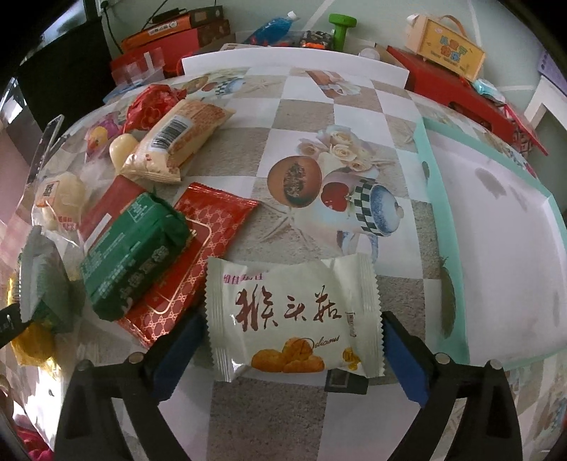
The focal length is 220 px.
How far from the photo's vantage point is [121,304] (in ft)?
0.294

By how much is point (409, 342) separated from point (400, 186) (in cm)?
12.7

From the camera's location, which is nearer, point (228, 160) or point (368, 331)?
point (368, 331)

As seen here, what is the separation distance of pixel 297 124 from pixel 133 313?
204mm

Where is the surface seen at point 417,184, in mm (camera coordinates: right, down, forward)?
(112, -57, 158)

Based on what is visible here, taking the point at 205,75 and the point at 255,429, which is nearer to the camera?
the point at 255,429

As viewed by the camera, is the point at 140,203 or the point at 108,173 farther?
the point at 108,173

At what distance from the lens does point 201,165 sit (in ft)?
0.527

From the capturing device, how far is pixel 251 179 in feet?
0.501

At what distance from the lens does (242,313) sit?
0.095 m

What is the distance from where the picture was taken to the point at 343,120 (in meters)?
0.191

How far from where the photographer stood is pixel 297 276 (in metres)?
0.099

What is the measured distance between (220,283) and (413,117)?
282mm

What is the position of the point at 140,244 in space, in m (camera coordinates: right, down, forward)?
(-0.074, -0.003, 0.092)

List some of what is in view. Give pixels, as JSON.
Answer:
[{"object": "red case", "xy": [457, 89]}]

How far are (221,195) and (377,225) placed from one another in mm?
107

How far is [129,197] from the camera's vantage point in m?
0.119

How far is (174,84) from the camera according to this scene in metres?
0.229
